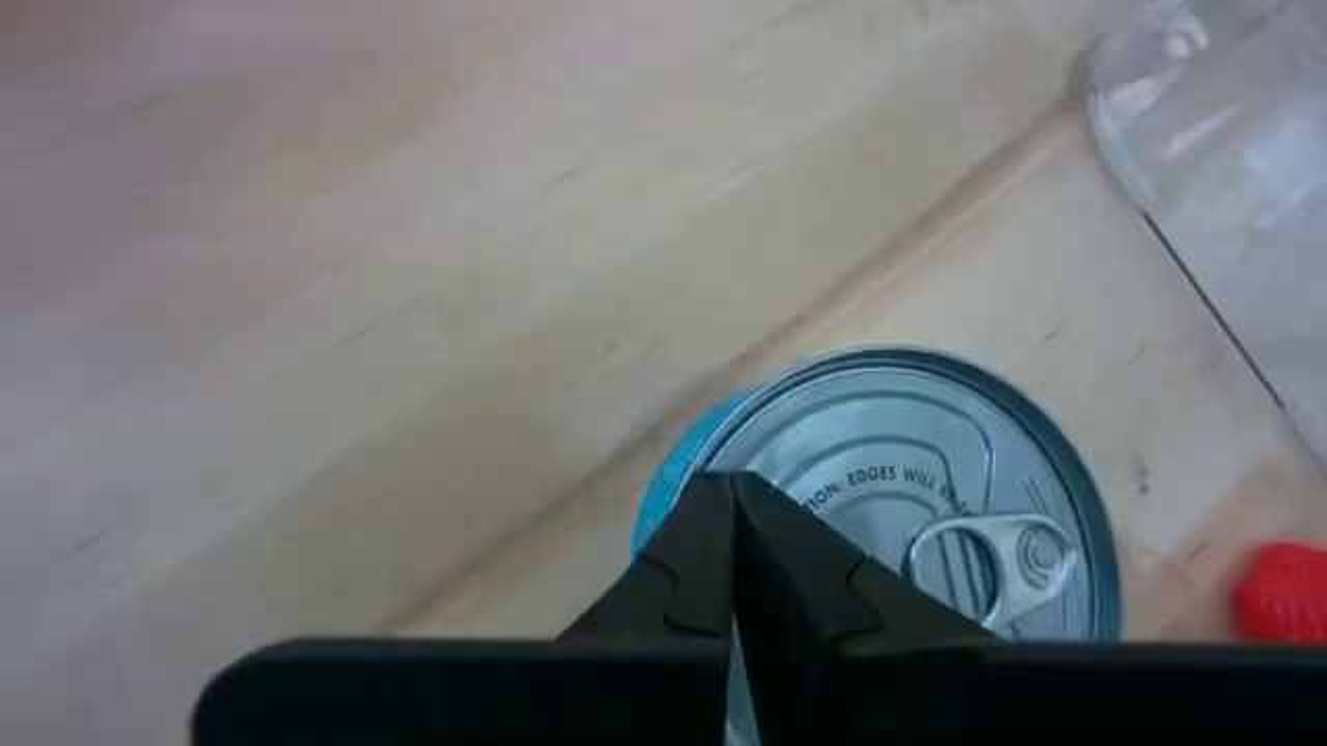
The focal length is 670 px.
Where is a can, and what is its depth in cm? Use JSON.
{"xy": [892, 434], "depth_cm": 12.7}
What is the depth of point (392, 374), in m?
0.13
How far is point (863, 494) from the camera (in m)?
0.12
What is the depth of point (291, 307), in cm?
12.7
